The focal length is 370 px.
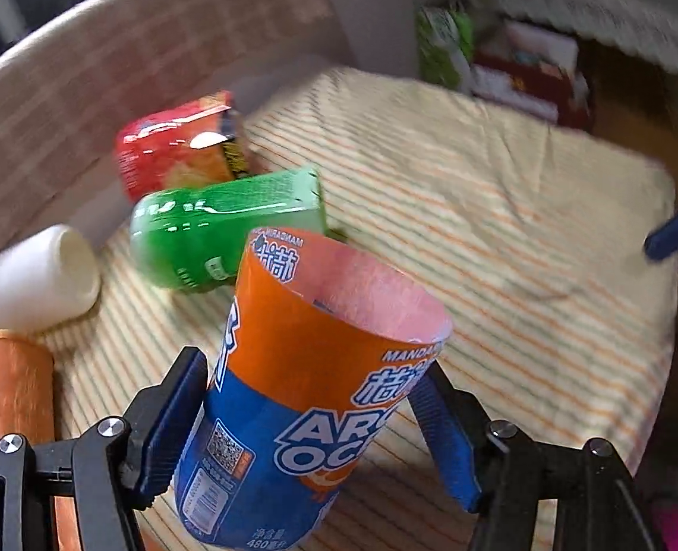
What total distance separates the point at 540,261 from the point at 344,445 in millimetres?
179

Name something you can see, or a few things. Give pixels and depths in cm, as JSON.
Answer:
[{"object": "white cup", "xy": [34, 279], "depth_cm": 18.8}, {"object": "striped cloth", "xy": [510, 255], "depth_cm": 21.4}, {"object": "red cup", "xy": [177, 154], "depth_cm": 23.0}, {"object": "orange cup", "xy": [10, 392], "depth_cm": 14.6}, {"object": "green cup", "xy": [224, 231], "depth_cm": 19.4}]

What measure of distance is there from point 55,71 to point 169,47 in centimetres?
11.2

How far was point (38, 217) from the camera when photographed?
0.23 m

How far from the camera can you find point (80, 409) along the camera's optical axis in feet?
0.62

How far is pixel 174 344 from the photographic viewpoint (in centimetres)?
21.3

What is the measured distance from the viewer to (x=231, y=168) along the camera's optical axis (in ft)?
0.81

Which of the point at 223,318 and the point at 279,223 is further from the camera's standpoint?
the point at 223,318

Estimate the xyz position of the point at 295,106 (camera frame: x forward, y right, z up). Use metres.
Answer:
(0.345, -0.042, 0.173)

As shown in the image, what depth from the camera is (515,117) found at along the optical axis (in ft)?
0.98

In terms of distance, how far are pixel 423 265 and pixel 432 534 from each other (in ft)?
0.50

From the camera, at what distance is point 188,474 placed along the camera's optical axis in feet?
0.33

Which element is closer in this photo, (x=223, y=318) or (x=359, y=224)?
(x=223, y=318)

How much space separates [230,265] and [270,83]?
280 mm

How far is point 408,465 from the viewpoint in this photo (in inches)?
6.23

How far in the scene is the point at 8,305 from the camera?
7.21 inches

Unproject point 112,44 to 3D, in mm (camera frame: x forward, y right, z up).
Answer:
(217, -185, 194)

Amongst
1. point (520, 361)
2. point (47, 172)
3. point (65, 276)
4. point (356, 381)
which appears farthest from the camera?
point (47, 172)
